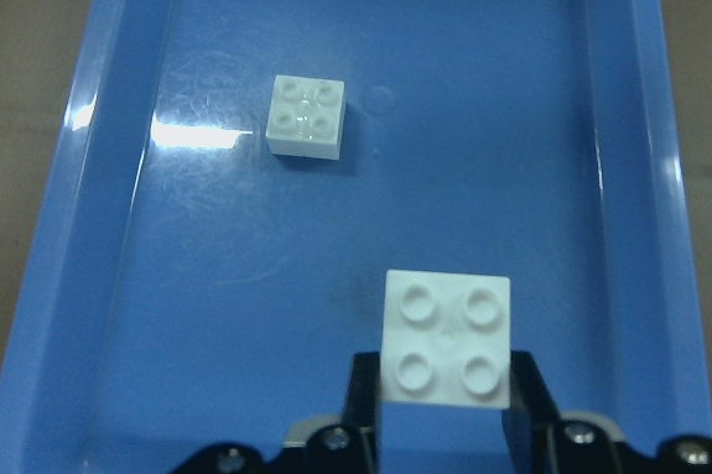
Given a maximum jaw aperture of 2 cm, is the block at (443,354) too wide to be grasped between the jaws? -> yep
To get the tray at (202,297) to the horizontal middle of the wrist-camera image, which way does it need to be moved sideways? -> right
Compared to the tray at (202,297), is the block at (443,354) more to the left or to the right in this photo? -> right
